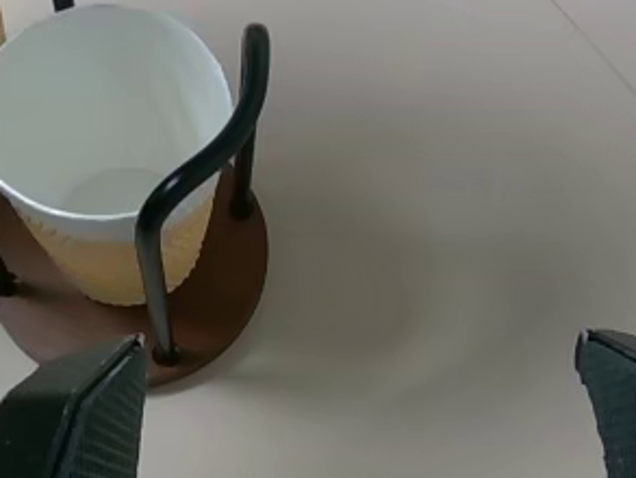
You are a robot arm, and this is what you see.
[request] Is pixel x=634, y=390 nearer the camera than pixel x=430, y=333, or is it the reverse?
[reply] pixel x=634, y=390
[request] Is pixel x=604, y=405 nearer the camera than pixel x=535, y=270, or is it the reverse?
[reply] pixel x=604, y=405
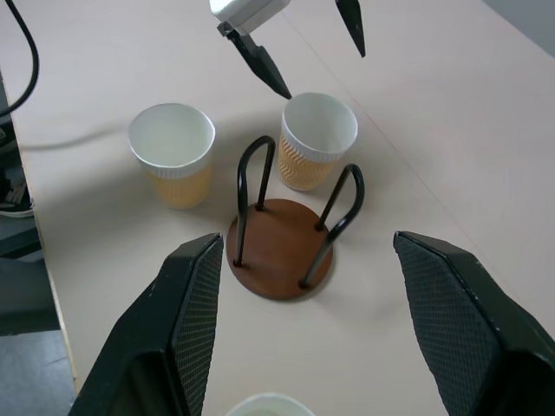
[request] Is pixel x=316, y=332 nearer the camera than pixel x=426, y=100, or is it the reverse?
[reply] pixel x=316, y=332
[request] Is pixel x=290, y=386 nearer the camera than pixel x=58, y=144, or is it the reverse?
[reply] pixel x=290, y=386
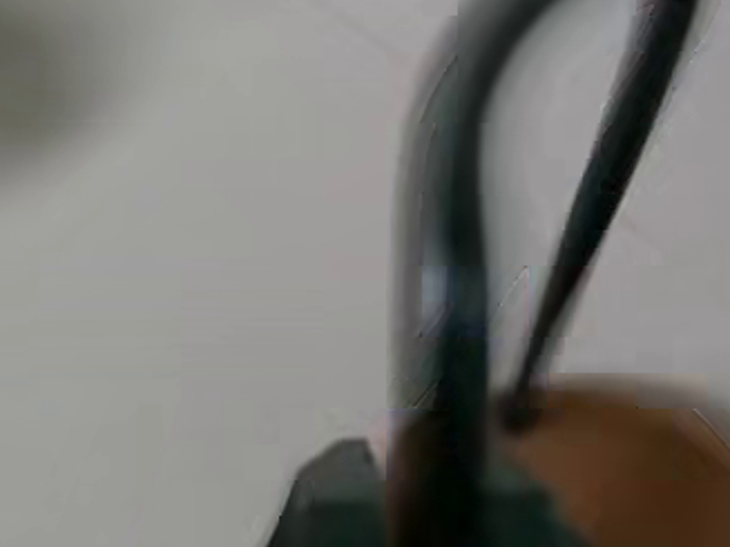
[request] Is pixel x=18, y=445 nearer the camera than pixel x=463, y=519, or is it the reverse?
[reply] pixel x=463, y=519
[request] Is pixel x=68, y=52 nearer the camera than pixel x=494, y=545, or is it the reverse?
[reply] pixel x=494, y=545
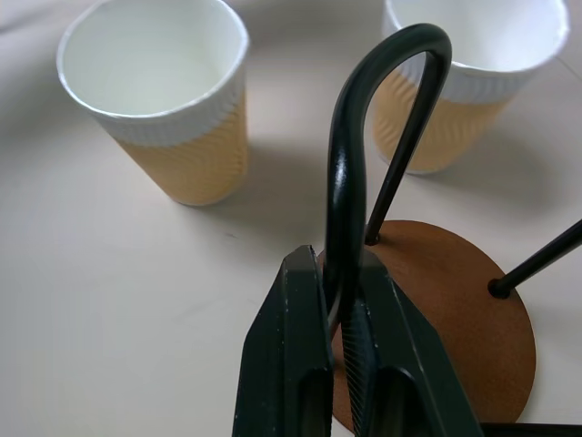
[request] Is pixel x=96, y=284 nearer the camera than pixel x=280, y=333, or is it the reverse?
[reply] pixel x=280, y=333
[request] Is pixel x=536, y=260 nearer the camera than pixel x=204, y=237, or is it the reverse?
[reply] pixel x=536, y=260
